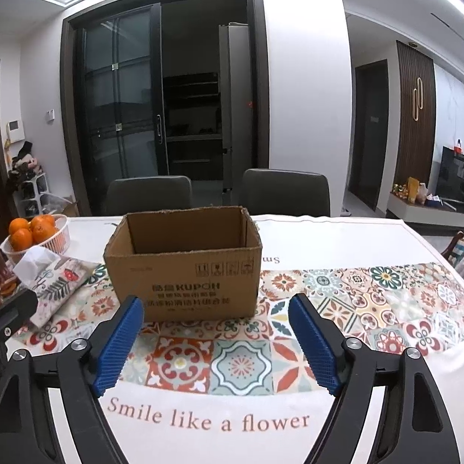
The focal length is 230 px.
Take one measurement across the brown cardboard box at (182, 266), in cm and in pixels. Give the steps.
Actual span ≈ 20.1 cm
Edges: (181, 210), (184, 320)
Span in pixels = √((184 - 181)² + (320 - 210)²) = 110 px
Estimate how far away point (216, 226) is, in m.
0.449
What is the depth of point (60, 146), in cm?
146.3
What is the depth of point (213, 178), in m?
3.455
